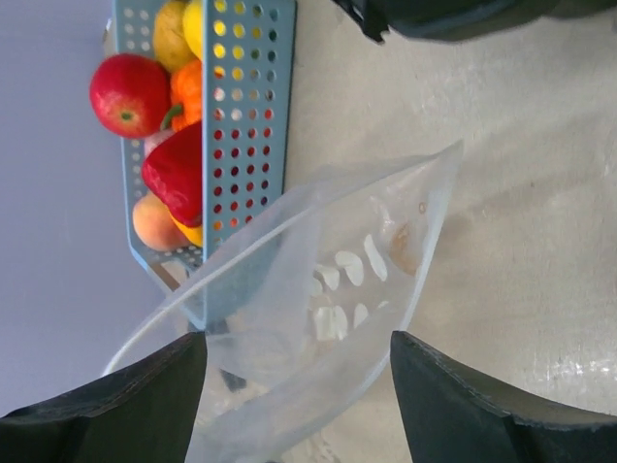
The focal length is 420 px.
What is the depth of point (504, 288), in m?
0.239
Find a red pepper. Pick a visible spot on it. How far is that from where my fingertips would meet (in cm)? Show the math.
Where the fingertips would meet: at (294, 342), depth ~ 14.6 cm
Red pepper: at (172, 165), depth ~ 33.3 cm
Forward = object depth - fingertip depth = 33.3 - 14.6 = 18.7 cm
Right of the fingertips ~ -10.0 cm
Down from the fingertips ~ -9.4 cm
Total distance = sqrt(forward**2 + right**2 + down**2) = sqrt(18.7**2 + (-10.0)**2 + (-9.4)**2) = 23.2 cm
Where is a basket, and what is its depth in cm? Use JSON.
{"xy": [249, 24], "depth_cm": 30.6}
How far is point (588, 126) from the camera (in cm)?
19.3
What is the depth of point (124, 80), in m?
0.387
